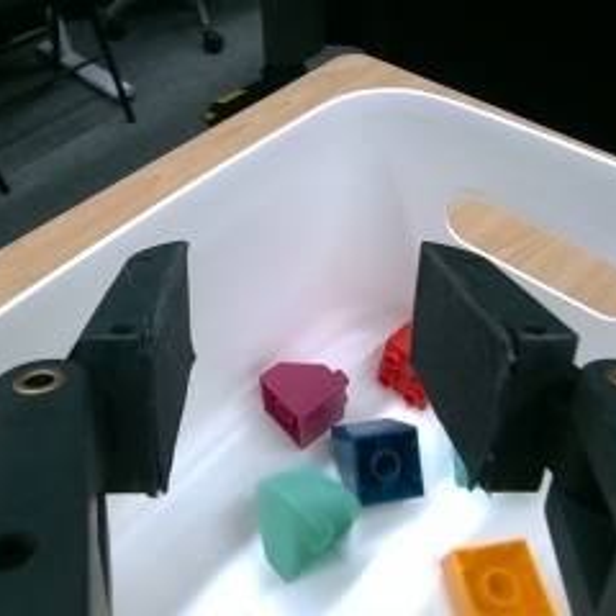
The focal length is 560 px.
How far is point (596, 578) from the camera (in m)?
0.068
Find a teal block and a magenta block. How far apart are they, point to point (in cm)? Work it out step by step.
Teal block: pixel (304, 514), depth ≈ 22.1 cm
Magenta block: pixel (304, 401), depth ≈ 26.0 cm
Gap in the image plane ≈ 3.9 cm
Depth gap = 26.0 − 22.1 = 3.9 cm
Straight-line distance = √(gap in the image plane² + depth gap²) = √(3.9² + 3.9²) = 5.5 cm
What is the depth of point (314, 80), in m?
0.519
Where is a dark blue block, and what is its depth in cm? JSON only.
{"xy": [381, 460], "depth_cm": 25.1}
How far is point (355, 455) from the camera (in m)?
0.249
